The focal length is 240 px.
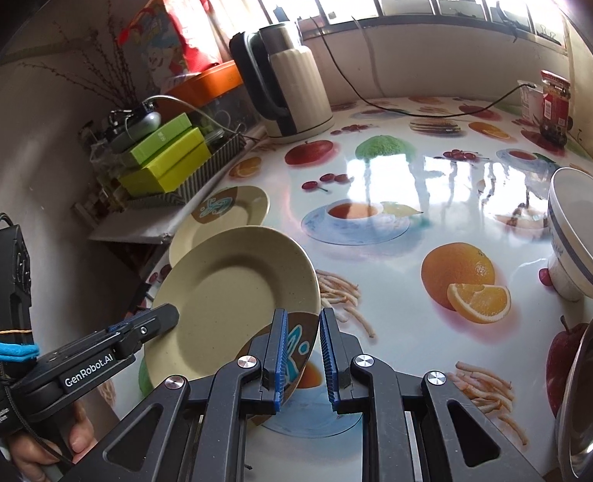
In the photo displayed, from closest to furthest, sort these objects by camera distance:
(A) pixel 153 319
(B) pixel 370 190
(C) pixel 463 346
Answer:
(C) pixel 463 346 → (A) pixel 153 319 → (B) pixel 370 190

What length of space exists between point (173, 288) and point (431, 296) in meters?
0.20

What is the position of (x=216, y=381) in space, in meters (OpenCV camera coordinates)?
(-0.026, 0.045, 0.064)

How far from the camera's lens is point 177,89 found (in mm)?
437

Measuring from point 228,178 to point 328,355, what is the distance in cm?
38.1

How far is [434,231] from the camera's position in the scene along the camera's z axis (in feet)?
0.61

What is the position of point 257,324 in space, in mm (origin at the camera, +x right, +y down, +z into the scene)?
(-25, 52, 140)

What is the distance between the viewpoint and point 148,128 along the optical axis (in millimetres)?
399

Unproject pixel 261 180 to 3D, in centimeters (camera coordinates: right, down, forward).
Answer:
(-5.4, -9.4, 35.5)

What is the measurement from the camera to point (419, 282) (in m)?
0.16

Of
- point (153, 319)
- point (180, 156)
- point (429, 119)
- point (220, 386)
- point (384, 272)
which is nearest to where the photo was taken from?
point (220, 386)

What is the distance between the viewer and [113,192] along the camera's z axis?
627 mm

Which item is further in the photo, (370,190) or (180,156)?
(180,156)

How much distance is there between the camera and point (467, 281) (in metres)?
0.14

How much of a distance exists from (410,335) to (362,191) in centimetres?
16.8

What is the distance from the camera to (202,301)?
0.17 m

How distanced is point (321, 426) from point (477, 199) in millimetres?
248

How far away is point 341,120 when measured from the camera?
438mm

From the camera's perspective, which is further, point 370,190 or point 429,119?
point 429,119

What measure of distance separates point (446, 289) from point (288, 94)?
0.38m

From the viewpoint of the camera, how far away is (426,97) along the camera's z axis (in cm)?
43.6

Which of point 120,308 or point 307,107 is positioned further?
point 120,308

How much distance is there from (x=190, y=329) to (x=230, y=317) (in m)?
0.04
